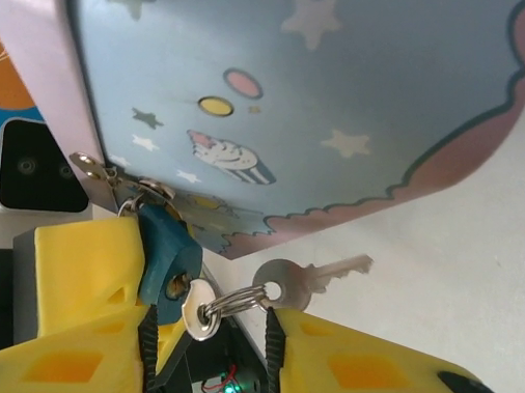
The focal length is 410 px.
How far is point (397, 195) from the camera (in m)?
0.07
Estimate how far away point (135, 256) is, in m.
0.11
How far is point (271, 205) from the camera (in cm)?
9.7
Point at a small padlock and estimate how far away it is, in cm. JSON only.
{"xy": [172, 253], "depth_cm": 10.2}
